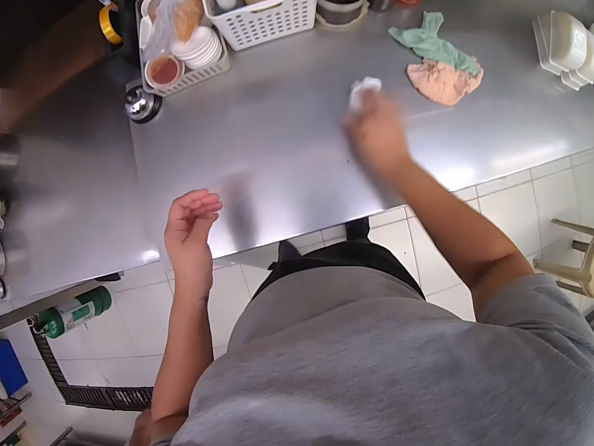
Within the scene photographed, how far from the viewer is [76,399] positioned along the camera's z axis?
1601 millimetres

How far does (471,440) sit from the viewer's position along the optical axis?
0.396 feet

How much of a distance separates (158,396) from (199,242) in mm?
226

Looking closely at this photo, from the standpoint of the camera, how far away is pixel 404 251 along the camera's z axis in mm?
1352

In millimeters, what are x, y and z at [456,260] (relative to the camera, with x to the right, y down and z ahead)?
(213, 52, 366)

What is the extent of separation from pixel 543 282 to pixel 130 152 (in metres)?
0.686

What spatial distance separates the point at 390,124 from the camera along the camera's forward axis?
1.371ft

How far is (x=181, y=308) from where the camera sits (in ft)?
1.136

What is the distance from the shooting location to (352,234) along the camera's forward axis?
1344 millimetres

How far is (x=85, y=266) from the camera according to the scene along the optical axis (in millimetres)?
586

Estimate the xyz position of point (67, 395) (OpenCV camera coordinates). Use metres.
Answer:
(-1.840, 1.379, 1.594)

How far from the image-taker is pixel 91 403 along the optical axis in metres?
1.606

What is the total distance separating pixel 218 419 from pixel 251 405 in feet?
0.099

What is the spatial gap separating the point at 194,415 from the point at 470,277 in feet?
1.174

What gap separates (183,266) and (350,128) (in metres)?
0.326

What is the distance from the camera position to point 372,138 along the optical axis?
42.7 cm

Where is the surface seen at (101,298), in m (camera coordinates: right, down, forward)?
(-0.956, 0.369, 1.224)
